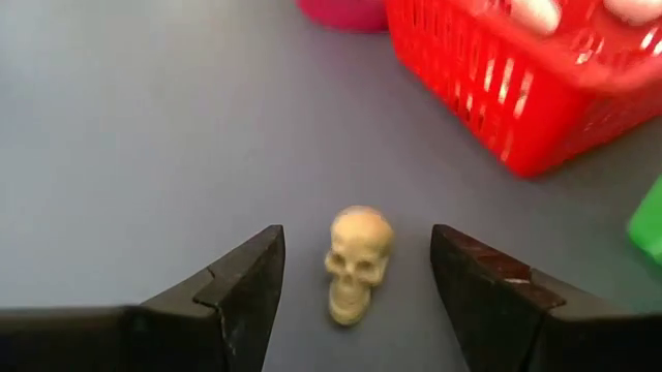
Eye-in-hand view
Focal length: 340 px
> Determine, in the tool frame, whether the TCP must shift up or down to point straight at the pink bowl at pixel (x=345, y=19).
Go up.
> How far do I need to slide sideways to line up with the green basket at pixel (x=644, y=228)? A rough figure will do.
Right: 9 centimeters.
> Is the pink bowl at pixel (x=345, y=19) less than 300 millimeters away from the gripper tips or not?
Yes.
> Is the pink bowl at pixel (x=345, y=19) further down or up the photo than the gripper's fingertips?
The pink bowl at pixel (x=345, y=19) is further up in the photo.
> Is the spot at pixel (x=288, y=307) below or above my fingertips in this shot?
In the shot, the spot at pixel (x=288, y=307) is below the fingertips.
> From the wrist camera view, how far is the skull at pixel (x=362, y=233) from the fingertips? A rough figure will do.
Approx. 1 centimeter.
